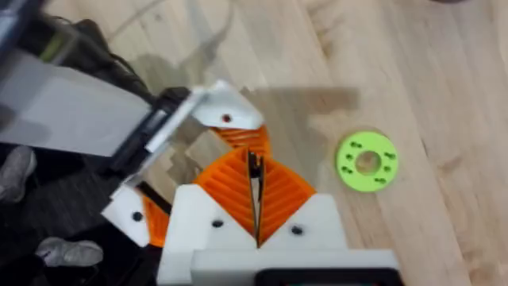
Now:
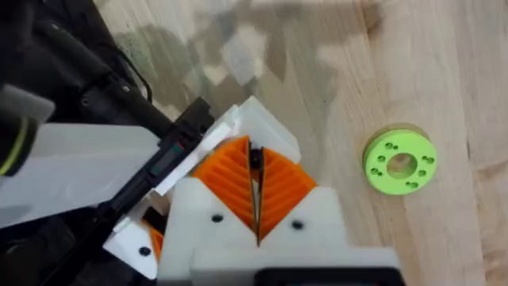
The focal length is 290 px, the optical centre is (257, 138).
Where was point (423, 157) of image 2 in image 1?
[385, 154]
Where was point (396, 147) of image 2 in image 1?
[360, 145]
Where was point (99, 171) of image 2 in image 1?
[106, 114]
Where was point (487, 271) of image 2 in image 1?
[470, 271]
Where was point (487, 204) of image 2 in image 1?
[453, 199]
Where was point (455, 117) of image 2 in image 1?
[407, 119]
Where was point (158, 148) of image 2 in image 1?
[146, 111]
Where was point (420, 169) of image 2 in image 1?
[384, 165]
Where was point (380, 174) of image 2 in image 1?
[350, 172]
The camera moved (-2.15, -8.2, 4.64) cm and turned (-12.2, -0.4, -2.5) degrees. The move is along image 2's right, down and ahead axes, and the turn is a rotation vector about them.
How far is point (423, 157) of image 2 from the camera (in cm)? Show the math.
In image 1: (385, 154)
Lens distortion: small
Corrected for the turn = (385, 154) rotated by (12.2, 0.4, 2.5) degrees = (389, 98)
Disparity in y = 98 - 157 = -59 px
Pixels from centre = 98 - 138 = -40 px
Depth = (focal length · move down - pixels from centre · move ahead) / disparity = (290 · (-8.2) - (-40) · 4.64) / (-59) = (-2378 - (-185.6)) / (-59) = -2192.4 / (-59) = 37.2 cm
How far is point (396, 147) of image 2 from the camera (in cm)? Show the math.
In image 1: (360, 145)
Lens distortion: small
Corrected for the turn = (360, 145) rotated by (12.2, 0.4, 2.5) degrees = (365, 87)
Disparity in y = 87 - 147 = -60 px
Pixels from centre = 87 - 138 = -51 px
Depth = (focal length · move down - pixels from centre · move ahead) / disparity = (290 · (-8.2) - (-51) · 4.64) / (-60) = (-2378 - (-236.64)) / (-60) = -2141.36 / (-60) = 35.7 cm
